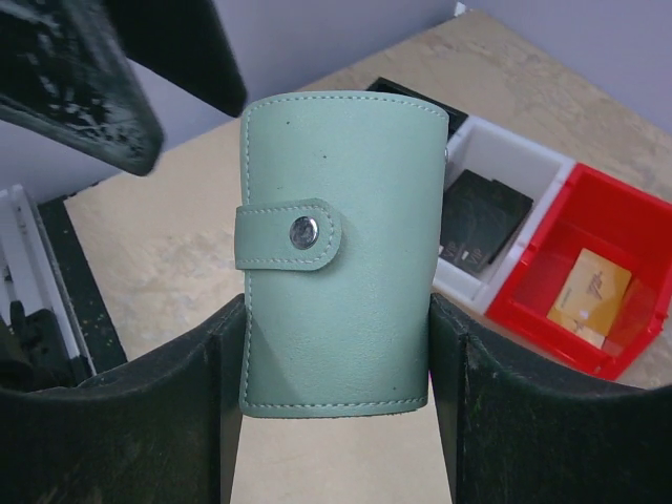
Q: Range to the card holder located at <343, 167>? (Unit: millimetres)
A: About 126mm.
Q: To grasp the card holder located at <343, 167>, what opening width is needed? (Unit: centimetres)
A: Somewhere near 6.6cm.
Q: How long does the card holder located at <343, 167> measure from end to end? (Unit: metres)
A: Around 0.100m long.
